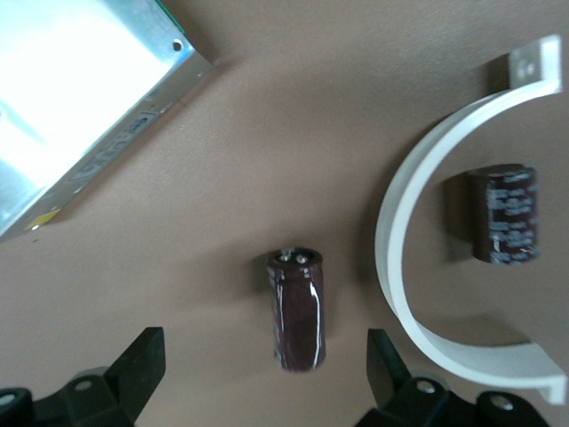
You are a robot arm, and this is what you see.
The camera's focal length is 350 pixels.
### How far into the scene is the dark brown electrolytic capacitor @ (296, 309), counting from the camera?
About 18 cm.

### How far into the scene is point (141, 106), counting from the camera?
About 14 cm.

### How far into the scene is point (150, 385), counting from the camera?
About 14 cm.

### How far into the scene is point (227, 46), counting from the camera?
About 17 cm.

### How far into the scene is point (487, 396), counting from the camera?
About 10 cm.

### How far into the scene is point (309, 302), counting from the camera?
About 18 cm.

